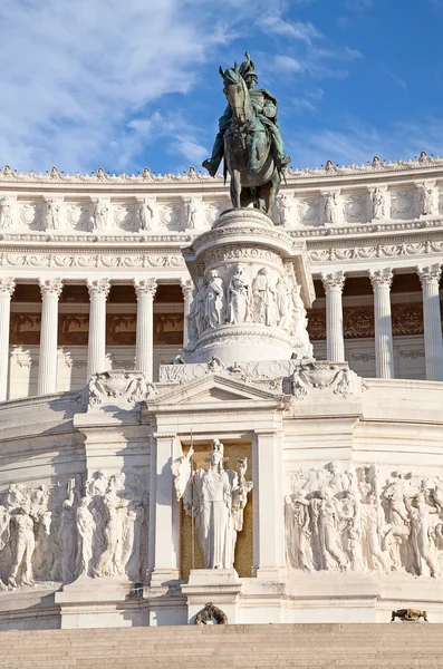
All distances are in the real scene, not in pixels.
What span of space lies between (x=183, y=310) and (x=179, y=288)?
1.27 metres

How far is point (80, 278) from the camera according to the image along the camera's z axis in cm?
6650

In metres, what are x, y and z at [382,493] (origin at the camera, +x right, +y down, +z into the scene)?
(3.55, 3.51, 29.83)

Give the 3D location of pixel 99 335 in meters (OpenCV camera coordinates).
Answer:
(-5.82, 0.03, 64.69)

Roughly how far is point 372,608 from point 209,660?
7014mm

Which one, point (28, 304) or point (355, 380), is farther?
point (28, 304)

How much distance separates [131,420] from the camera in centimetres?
3067

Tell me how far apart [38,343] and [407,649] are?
47715 millimetres

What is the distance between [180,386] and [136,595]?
15.6ft

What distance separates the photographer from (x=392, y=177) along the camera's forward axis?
67.1 meters

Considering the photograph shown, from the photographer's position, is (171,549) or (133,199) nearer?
(171,549)

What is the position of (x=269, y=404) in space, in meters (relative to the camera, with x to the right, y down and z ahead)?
(1.06, 1.54, 29.81)

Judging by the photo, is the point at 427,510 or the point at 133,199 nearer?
the point at 427,510

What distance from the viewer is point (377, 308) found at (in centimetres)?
6469

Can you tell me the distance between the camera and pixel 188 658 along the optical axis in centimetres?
2220

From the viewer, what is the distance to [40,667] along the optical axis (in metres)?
22.1

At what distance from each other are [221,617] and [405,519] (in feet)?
16.0

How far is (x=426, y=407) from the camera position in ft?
102

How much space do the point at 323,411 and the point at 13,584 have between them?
8020 millimetres

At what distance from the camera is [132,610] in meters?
28.8

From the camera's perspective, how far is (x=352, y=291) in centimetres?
6931
